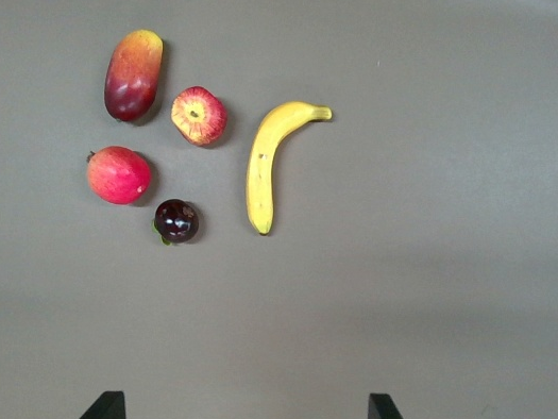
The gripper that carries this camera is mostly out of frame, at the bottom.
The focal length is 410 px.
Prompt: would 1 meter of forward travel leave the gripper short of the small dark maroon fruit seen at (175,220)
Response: No

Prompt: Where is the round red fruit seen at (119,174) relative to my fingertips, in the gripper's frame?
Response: 0.188 meters to the left; 0.138 meters up; 0.380 meters forward

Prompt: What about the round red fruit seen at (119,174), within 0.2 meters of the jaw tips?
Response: No

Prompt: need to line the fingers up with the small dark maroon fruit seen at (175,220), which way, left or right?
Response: Left

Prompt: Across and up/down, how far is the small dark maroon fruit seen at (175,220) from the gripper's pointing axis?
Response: 0.119 meters to the left; 0.079 meters up

